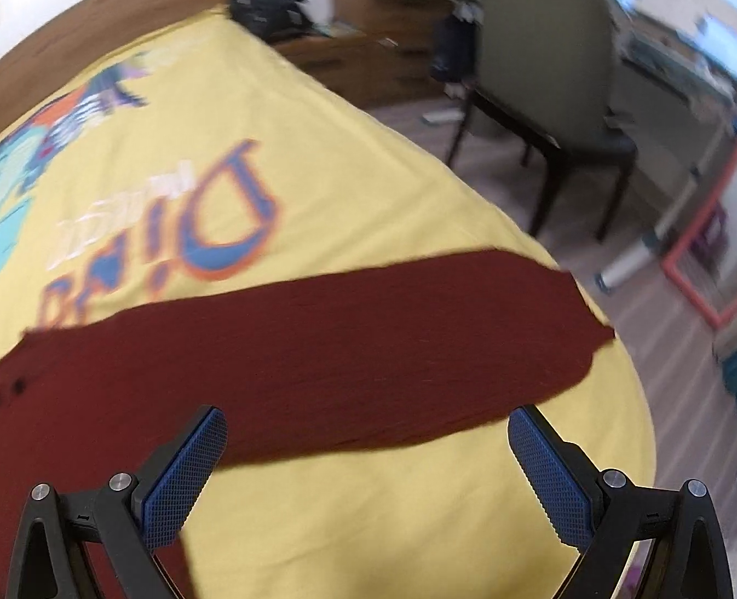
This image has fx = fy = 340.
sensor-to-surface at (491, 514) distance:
7.7 inches
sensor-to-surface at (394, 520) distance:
7.8 inches
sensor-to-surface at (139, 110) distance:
24.3 inches
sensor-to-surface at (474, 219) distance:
14.0 inches
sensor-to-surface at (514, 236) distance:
14.0 inches
